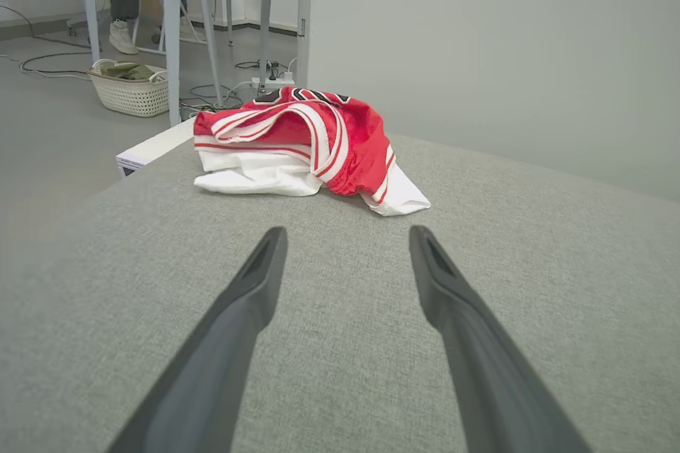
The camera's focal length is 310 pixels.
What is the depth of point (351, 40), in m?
0.64
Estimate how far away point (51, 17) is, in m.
2.07
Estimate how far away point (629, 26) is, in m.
0.46
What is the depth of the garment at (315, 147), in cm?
32.4
